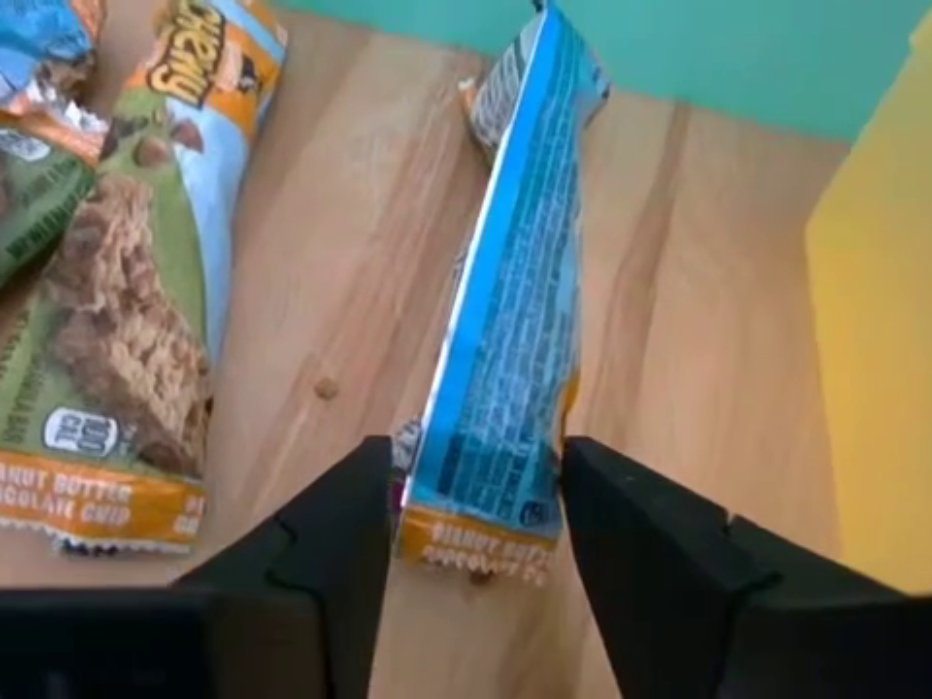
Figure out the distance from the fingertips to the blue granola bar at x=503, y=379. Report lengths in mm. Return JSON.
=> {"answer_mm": 14}
